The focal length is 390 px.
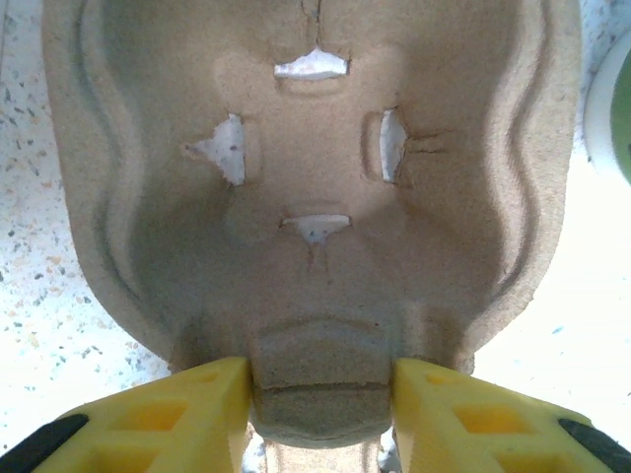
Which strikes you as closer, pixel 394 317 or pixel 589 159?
pixel 394 317

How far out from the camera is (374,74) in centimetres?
11.4

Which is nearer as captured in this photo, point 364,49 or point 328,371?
point 328,371

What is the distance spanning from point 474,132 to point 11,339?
0.16 meters

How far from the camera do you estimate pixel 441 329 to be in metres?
0.08

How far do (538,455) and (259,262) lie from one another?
7.2cm

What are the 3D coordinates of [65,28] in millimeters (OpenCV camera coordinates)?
(-48, -40, 74)

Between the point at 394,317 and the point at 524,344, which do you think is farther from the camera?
the point at 524,344

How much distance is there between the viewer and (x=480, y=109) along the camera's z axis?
0.260ft

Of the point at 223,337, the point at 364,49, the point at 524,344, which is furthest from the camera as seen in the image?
the point at 524,344

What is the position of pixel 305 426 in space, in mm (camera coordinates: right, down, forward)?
(-2, 41, 82)

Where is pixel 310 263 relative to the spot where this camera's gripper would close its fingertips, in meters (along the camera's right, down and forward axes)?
(-0.003, -0.027, 0.006)

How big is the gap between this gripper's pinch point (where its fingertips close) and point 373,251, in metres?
0.04

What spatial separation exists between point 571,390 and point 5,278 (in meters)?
0.20

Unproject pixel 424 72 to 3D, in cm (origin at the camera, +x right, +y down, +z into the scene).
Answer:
(2.8, -4.2, 9.9)

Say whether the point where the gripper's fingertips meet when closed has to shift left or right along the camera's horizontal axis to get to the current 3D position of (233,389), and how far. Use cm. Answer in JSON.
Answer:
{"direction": "left", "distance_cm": 1.8}

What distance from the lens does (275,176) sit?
119 mm

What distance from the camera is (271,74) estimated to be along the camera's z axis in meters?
0.11

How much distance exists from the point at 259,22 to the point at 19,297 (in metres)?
0.12

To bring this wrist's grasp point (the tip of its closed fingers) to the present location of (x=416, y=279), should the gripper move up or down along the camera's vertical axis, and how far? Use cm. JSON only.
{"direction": "up", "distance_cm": 2.4}

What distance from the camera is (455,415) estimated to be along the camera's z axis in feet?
0.21

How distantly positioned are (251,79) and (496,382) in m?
0.13

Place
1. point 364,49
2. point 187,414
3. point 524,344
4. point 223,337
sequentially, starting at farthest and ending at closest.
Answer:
point 524,344
point 364,49
point 223,337
point 187,414

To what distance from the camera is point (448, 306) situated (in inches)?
3.30

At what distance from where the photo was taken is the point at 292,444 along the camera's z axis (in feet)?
0.28

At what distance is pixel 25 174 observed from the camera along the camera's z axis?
118mm

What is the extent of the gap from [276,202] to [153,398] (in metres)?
0.07
